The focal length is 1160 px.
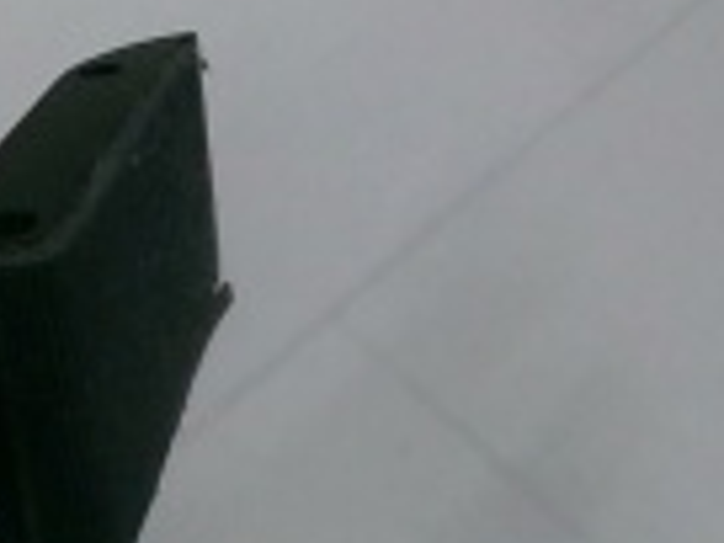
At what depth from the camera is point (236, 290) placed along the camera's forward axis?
196 mm

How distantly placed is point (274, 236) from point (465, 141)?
0.040m

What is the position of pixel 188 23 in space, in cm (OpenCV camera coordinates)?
(-3.3, -4.8, 22.8)

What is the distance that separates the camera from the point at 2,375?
82mm

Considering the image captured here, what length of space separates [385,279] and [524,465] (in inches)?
1.57

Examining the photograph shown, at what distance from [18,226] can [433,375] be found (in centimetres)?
10.9

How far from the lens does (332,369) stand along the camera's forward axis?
7.36 inches

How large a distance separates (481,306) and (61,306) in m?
0.119

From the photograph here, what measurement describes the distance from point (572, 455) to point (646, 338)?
0.025 m

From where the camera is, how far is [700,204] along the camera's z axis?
20.1 cm

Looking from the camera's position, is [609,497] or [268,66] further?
[268,66]

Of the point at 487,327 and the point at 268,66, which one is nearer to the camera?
the point at 487,327

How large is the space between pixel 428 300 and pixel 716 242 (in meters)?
0.052

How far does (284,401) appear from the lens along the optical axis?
0.184 metres

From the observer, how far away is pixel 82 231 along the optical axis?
0.083 m

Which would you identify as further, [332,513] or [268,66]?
[268,66]

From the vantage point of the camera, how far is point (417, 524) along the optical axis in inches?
6.80

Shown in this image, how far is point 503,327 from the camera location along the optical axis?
19.0 centimetres

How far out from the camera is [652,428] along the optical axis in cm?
18.0

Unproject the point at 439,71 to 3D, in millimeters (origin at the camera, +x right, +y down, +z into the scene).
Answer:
(15, -38, 220)

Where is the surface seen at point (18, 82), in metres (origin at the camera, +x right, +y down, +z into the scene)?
(-0.063, -0.035, 0.220)
